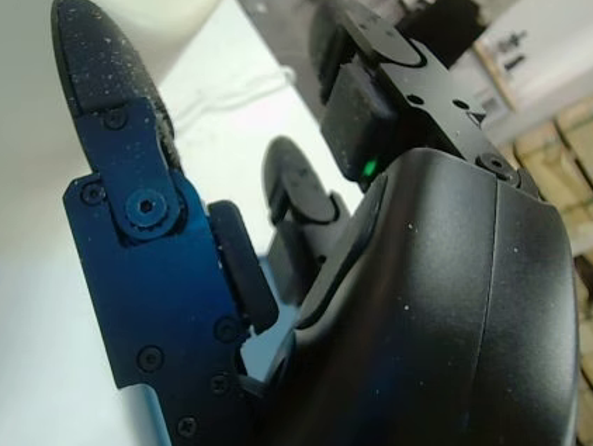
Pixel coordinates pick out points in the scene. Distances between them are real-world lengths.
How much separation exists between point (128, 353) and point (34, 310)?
19.5 centimetres

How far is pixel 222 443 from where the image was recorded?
0.060 metres

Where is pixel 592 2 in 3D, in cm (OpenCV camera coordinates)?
(165.1, -122.9, 248.5)

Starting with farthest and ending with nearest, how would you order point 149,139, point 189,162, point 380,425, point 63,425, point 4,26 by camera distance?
1. point 189,162
2. point 63,425
3. point 4,26
4. point 149,139
5. point 380,425

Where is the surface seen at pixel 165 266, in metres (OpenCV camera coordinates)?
(-0.021, 0.007, 0.066)

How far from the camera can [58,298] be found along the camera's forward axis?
9.05 inches

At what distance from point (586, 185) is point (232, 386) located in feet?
9.793

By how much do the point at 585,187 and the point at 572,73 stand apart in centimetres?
66.8

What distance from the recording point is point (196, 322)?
0.211ft

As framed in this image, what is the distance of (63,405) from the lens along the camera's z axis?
0.678 feet

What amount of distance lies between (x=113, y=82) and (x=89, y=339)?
0.201 metres

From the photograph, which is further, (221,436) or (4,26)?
(4,26)

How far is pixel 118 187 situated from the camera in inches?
2.66

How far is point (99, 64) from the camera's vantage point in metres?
0.075

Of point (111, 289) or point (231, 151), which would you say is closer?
point (111, 289)

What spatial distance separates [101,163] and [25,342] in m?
0.190

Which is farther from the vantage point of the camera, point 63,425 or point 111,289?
point 63,425

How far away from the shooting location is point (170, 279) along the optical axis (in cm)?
6.6

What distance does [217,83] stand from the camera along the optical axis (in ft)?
1.492

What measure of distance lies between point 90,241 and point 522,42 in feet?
10.331

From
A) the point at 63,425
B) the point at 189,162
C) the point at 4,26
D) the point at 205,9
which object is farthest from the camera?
the point at 189,162

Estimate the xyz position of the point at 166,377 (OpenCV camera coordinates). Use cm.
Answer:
(-2.0, 2.3, 6.2)

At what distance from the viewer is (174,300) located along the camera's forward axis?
65mm
